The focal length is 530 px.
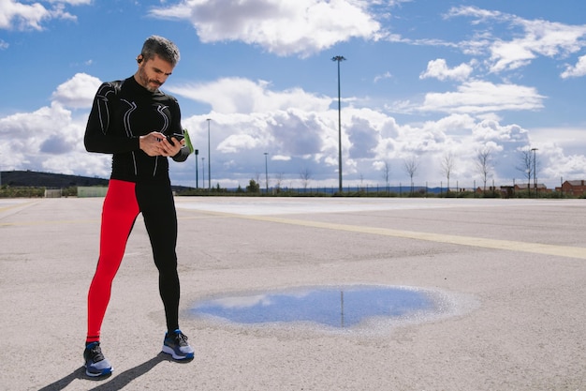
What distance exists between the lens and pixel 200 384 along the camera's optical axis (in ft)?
9.38

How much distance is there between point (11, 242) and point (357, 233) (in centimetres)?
685

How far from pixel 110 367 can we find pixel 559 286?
439 centimetres

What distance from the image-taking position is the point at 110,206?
3.17 metres

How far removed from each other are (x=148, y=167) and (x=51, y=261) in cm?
536

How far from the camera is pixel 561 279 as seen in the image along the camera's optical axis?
5.73 m

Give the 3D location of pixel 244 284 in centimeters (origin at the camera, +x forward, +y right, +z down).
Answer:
(570, -52, 95)

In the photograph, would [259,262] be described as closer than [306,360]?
No

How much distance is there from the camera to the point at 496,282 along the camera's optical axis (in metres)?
5.64

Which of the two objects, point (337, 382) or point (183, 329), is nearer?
point (337, 382)

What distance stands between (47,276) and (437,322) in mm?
4741

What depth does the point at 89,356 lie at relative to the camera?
310 cm

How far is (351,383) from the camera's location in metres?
2.85

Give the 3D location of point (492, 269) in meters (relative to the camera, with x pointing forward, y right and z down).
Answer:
(6.47, 2.43, 0.90)

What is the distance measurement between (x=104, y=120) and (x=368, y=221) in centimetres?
1182

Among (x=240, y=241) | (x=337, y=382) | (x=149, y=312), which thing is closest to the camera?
(x=337, y=382)

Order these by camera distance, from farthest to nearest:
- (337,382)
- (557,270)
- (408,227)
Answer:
(408,227)
(557,270)
(337,382)

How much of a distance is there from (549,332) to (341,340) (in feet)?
4.95

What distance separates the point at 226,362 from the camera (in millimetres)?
3211

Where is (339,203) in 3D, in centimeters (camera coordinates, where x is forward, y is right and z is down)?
(3098, 269, 44)

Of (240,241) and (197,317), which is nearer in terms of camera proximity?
(197,317)

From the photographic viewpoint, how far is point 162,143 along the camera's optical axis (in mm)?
3059

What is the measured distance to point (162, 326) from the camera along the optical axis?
4.05 metres
